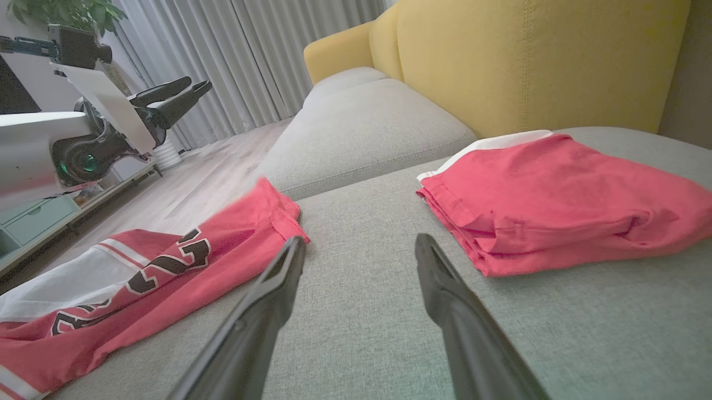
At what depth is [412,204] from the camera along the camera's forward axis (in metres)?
0.297

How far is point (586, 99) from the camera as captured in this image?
46.0cm

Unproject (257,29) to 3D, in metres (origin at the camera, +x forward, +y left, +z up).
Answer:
(2.977, 1.093, 2.138)

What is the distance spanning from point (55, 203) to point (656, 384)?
8.572 feet

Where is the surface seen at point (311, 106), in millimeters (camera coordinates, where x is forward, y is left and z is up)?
(1240, 205, 527)

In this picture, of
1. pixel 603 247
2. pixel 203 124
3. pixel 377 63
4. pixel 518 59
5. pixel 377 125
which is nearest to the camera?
pixel 603 247

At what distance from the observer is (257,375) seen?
0.218 ft

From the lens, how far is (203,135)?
3512mm

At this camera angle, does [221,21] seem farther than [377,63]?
Yes

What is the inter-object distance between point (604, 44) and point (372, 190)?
1.479ft

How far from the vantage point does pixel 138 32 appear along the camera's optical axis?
2.896m

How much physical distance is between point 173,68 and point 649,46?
4036mm

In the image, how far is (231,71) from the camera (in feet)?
10.392

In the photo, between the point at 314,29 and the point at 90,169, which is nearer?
the point at 90,169

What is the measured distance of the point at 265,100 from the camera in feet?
11.021

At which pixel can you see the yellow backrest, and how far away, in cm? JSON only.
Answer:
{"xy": [528, 61], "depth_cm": 44.8}

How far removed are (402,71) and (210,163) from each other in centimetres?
196.0

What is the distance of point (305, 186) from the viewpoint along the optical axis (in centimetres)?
57.0
